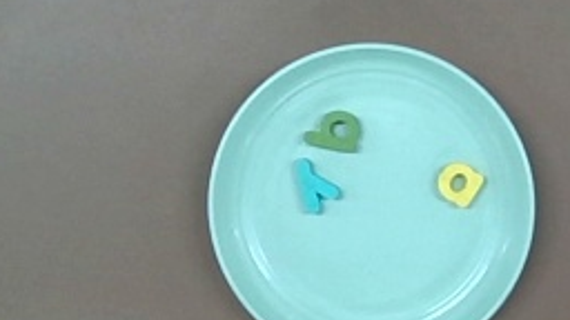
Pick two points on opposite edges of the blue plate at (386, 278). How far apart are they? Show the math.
Actual size ≈ 19.8 cm
Edge pixels: (210, 205), (533, 205)
Size in pixels = 533 - 210 = 323 px
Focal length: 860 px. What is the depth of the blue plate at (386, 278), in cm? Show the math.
Distance from the camera = focal length × actual size / size in pixels = 860 × 19.8 / 323 = 52.7 cm
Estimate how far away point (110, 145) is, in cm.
54.7
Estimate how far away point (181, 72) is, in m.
0.538
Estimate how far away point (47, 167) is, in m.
0.551
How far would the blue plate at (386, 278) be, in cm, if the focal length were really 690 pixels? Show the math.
Distance from the camera = focal length × actual size / size in pixels = 690 × 19.8 / 323 = 42.3 cm
